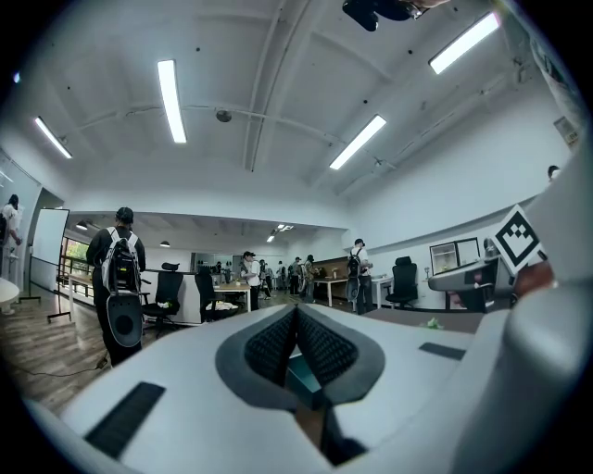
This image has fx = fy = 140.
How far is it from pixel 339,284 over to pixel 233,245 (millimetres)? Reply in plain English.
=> The estimated distance from pixel 233,245 to pixel 339,284 is 4053 millimetres.
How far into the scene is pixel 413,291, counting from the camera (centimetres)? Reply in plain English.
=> Pixel 413,291 appears at a camera distance of 205.5 centimetres.
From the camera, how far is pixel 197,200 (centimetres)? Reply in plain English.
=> Seen from the camera, pixel 197,200 lies at a depth of 248.5 centimetres.
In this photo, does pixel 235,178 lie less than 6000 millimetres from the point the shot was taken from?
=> yes
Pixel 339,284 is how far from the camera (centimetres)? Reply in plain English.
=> Pixel 339,284 has a depth from the camera of 437.6 centimetres.
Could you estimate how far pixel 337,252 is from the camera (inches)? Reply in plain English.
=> Relative to the camera, pixel 337,252 sits at a depth of 177.4 inches.
